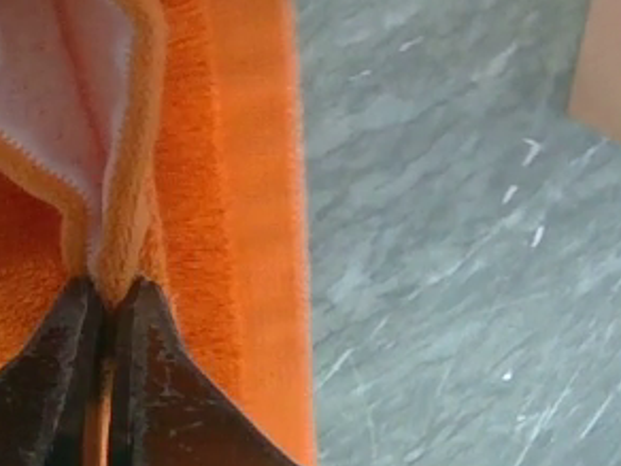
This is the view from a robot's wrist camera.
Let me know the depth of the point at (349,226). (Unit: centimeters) 26.6 centimeters
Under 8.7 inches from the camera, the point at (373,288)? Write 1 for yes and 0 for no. 0
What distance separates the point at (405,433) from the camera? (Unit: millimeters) 348 millimeters
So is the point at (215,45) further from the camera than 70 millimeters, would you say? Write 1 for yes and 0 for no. 1
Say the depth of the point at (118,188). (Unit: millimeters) 143 millimeters
